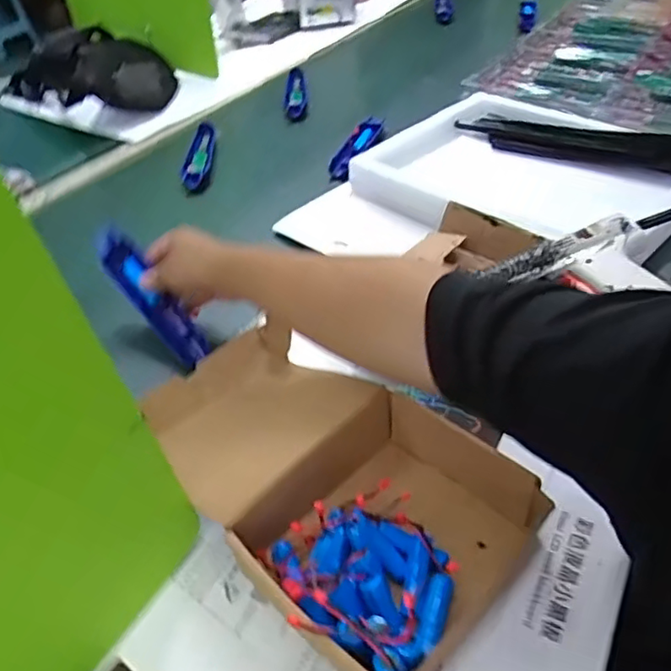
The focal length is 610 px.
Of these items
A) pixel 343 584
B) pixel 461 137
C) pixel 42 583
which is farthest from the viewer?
pixel 461 137

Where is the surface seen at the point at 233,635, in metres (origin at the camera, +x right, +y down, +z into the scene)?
(-0.064, 0.190, 0.388)

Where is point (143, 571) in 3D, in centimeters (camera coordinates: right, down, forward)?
(-13.1, 16.1, 42.0)

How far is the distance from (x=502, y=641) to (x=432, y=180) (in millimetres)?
551

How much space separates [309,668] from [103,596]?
0.146 m

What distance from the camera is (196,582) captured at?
41.7cm

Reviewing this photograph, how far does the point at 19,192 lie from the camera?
0.840 metres

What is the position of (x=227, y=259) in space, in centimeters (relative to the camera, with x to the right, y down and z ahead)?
(-8.7, -6.1, 49.9)

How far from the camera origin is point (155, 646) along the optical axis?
38.6cm

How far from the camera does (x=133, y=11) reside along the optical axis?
3.564 feet

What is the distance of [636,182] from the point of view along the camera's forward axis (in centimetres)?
70.0

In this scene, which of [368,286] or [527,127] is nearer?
[368,286]

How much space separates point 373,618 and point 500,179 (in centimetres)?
59.7

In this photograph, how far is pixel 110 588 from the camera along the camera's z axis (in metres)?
0.412

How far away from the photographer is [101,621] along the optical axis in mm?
402

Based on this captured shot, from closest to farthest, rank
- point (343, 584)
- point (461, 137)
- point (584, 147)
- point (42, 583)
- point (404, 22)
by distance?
point (343, 584), point (42, 583), point (584, 147), point (461, 137), point (404, 22)

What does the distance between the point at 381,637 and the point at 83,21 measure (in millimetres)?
1201

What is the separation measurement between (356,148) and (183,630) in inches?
26.36

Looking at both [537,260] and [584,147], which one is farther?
[584,147]

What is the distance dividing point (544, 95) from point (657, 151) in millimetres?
215

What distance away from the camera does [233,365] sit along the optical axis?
538mm

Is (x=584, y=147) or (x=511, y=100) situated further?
(x=511, y=100)

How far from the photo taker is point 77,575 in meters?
0.409
